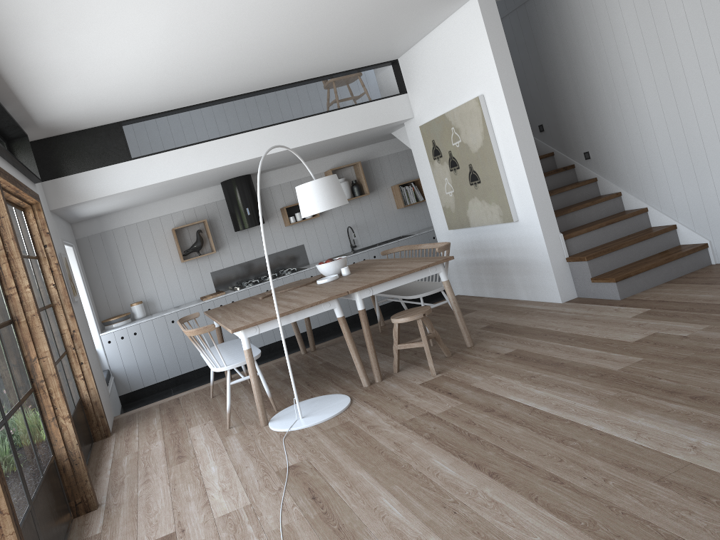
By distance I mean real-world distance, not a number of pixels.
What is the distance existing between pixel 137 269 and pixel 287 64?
360 centimetres

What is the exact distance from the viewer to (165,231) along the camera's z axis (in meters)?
8.13

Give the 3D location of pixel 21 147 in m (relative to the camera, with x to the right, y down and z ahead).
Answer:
(-3.01, -1.08, 5.38)

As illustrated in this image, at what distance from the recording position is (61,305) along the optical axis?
5445 mm

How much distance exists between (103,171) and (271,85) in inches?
77.0

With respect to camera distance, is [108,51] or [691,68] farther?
[691,68]

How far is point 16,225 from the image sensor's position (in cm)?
478

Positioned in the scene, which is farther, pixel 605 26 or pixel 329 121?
pixel 329 121

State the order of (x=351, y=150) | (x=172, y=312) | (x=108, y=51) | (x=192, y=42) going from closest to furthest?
(x=108, y=51)
(x=192, y=42)
(x=172, y=312)
(x=351, y=150)

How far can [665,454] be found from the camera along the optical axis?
9.00 ft

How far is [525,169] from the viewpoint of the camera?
18.6 ft

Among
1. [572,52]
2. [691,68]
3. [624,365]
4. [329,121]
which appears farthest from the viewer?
[329,121]

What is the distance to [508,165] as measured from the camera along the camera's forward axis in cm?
586

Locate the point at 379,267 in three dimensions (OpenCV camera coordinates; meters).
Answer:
(0.18, -0.03, 5.87)

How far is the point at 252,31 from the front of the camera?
4651 mm

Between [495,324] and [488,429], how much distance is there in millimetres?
2283

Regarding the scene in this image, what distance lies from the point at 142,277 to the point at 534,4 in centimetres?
566

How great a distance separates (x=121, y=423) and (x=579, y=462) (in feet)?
14.8

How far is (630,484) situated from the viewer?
2597 millimetres

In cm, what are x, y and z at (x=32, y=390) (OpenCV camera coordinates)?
(-197, 73, 373)

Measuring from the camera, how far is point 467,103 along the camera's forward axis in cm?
605

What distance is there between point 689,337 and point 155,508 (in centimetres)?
337

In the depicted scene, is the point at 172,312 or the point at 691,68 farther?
the point at 172,312
